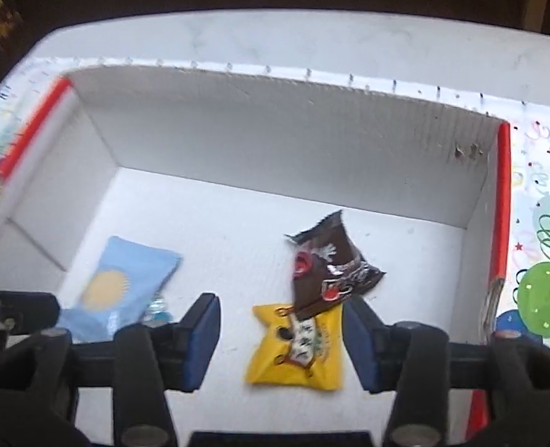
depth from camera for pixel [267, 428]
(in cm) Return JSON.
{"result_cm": 25.1}
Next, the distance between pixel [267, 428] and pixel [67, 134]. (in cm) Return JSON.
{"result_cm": 23.4}
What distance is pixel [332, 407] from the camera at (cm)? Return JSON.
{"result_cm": 25.1}
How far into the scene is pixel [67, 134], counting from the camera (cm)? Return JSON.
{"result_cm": 29.5}
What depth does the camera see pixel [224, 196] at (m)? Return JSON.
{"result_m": 0.337}
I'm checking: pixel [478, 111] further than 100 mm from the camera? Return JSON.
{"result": true}
